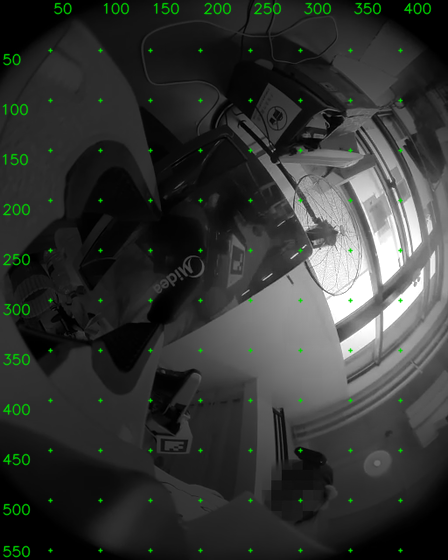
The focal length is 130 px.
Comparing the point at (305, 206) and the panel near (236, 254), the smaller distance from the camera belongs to the panel near (236, 254).
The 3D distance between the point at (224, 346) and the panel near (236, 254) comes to 1.62 m.
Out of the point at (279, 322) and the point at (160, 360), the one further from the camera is the point at (160, 360).
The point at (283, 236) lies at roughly 0.06 m from the camera.
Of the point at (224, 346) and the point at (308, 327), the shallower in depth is the point at (308, 327).
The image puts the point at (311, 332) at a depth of 1.28 m.
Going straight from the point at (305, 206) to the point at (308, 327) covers 1.20 m.
